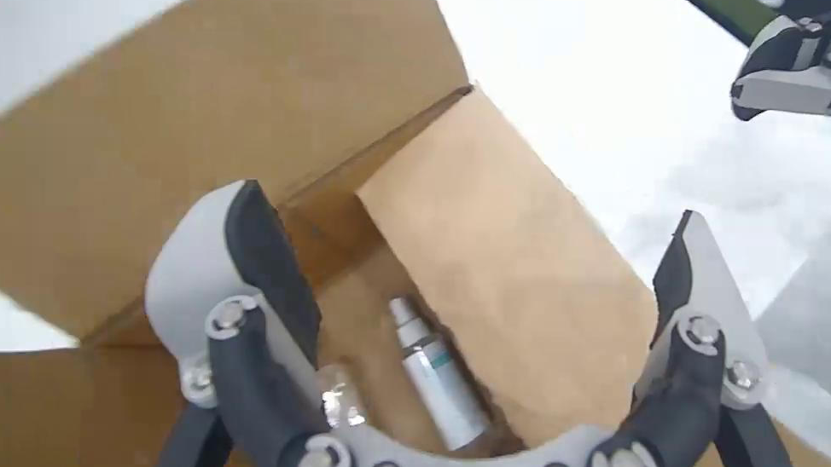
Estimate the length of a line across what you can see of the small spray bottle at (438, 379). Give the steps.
Physical size ≈ 12.4 cm
Edges: (395, 298), (471, 441)
Apparent size = √((471 − 395)² + (441 − 298)²) = 162 px
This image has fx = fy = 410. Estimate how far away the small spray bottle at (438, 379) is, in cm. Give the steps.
Depth = focal length × physical size ÷ apparent size = 410 × 12.4 ÷ 162 = 31.4 cm
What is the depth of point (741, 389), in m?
0.08
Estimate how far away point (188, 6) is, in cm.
19.2
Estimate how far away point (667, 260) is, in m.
0.11
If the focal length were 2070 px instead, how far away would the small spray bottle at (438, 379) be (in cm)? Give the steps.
Depth = focal length × physical size ÷ apparent size = 2070 × 12.4 ÷ 162 = 158.4 cm
